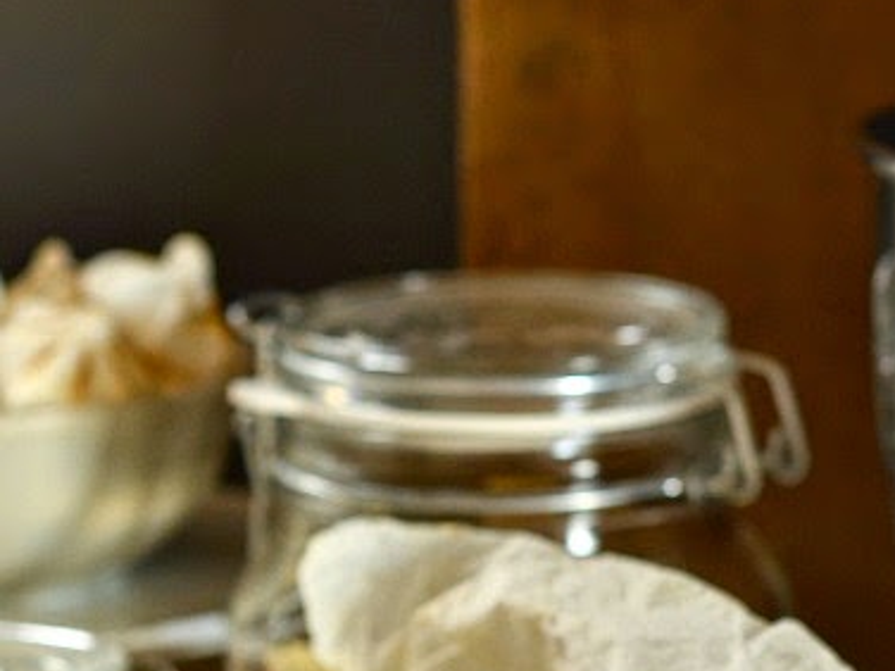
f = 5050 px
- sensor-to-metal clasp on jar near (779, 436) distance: 117.2 cm
